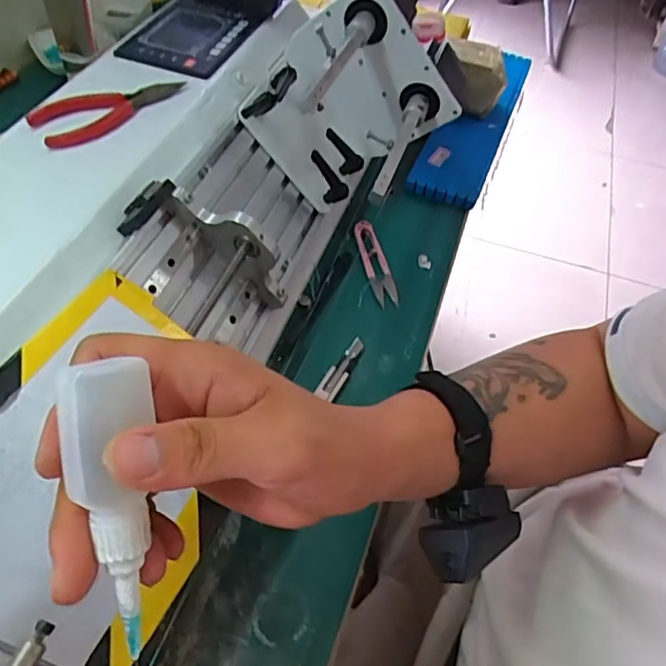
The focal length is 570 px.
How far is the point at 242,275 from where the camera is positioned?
42.9cm

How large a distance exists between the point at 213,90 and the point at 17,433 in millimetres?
311

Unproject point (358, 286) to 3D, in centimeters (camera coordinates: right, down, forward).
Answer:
(2.4, -4.3, 52.2)

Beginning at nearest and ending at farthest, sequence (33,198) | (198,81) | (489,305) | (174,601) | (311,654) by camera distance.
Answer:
(174,601) → (311,654) → (33,198) → (198,81) → (489,305)

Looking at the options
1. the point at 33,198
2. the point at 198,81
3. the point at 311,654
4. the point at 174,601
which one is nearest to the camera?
the point at 174,601

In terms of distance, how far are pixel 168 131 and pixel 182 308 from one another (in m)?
0.15

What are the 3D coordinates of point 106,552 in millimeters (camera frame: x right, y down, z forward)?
(-85, 82, 216)

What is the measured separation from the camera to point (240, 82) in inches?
18.63

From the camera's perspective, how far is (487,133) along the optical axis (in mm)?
686

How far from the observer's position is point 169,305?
0.39m

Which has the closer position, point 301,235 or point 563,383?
point 563,383

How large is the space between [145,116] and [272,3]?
184 mm

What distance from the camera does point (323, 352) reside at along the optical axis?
1.551 ft

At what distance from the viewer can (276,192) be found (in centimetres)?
49.8

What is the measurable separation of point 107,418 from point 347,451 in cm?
9.7

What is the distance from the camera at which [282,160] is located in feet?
1.58

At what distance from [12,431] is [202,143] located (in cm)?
26.9

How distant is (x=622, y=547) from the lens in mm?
298

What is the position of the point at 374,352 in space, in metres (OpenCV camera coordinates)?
(0.036, 0.016, 0.482)

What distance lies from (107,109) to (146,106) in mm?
30

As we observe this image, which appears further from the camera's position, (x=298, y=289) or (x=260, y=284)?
(x=298, y=289)

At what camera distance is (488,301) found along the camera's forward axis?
1.66m

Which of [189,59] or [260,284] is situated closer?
[260,284]
